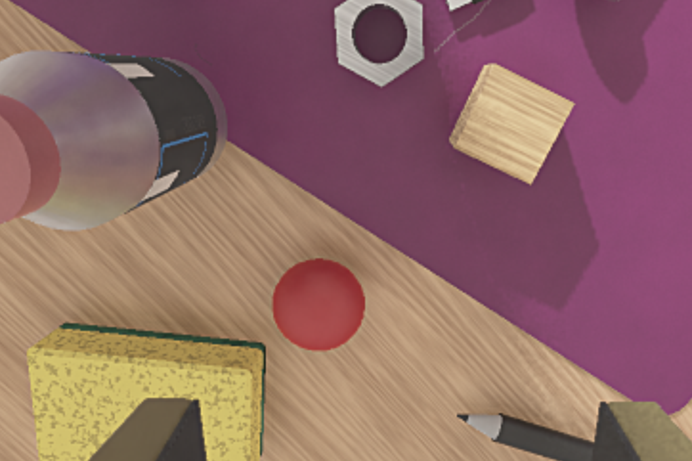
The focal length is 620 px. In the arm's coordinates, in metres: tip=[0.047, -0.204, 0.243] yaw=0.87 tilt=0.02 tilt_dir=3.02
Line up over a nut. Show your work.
Nut: at (346, 31)
Going straight down, the gripper lands at: (403, 229)
Gap right in the image ~ -0.022 m
Gap up in the image ~ 0.078 m
Image right, in the arm's axes = (cos(yaw), sin(yaw)) = (cos(0.87), sin(0.87)) = (0.645, 0.764)
Image up, in the arm's axes = (-sin(yaw), cos(yaw)) = (-0.764, 0.645)
Move = gap right * image right + gap up * image up = -0.022 * (0.645, 0.764) + 0.078 * (-0.764, 0.645) = (-0.074, 0.034) m
New position = tip + move = (0.047, -0.204) + (-0.074, 0.034) = (-0.027, -0.170) m
Distance to move = sqrt((-0.074)**2 + 0.034**2) = 0.081 m
Already lined up (within 0.02 m)? 0.081 >= 0.02, so no
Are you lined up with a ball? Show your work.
Ball: at (318, 305)
Going straight down, the gripper lands at: (403, 229)
Gap right in the image ~ -0.034 m
Gap up in the image ~ -0.022 m
Image right, in the arm's axes = (cos(yaw), sin(yaw)) = (cos(0.87), sin(0.87)) = (0.645, 0.764)
Image up, in the arm's axes = (-sin(yaw), cos(yaw)) = (-0.764, 0.645)
Move = gap right * image right + gap up * image up = -0.034 * (0.645, 0.764) + (-0.022) * (-0.764, 0.645) = (-0.005, -0.040) m
New position = tip + move = (0.047, -0.204) + (-0.005, -0.040) = (0.042, -0.244) m
Distance to move = sqrt((-0.005)**2 + (-0.040)**2) = 0.040 m
Lined up (within 0.02 m)? 0.040 >= 0.02, so no
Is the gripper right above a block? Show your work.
Block: at (509, 123)
Going straight down, the gripper lands at: (403, 229)
Gap right in the image ~ 0.038 m
Gap up in the image ~ 0.046 m
Image right, in the arm's axes = (cos(yaw), sin(yaw)) = (cos(0.87), sin(0.87)) = (0.645, 0.764)
Image up, in the arm's axes = (-sin(yaw), cos(yaw)) = (-0.764, 0.645)
Move = gap right * image right + gap up * image up = 0.038 * (0.645, 0.764) + 0.046 * (-0.764, 0.645) = (-0.011, 0.059) m
New position = tip + move = (0.047, -0.204) + (-0.011, 0.059) = (0.036, -0.145) m
Distance to move = sqrt((-0.011)**2 + 0.059**2) = 0.060 m
Lined up (within 0.02 m)? 0.060 >= 0.02, so no
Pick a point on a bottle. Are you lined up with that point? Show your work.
Bottle: at (62, 140)
Going straight down, the gripper lands at: (403, 229)
Gap right in the image ~ -0.085 m
Gap up in the image ~ 0.049 m
Image right, in the arm's axes = (cos(yaw), sin(yaw)) = (cos(0.87), sin(0.87)) = (0.645, 0.764)
Image up, in the arm's axes = (-sin(yaw), cos(yaw)) = (-0.764, 0.645)
Move = gap right * image right + gap up * image up = -0.085 * (0.645, 0.764) + 0.049 * (-0.764, 0.645) = (-0.092, -0.033) m
New position = tip + move = (0.047, -0.204) + (-0.092, -0.033) = (-0.045, -0.237) m
Distance to move = sqrt((-0.092)**2 + (-0.033)**2) = 0.098 m
Lined up (within 0.02 m)? 0.098 >= 0.02, so no
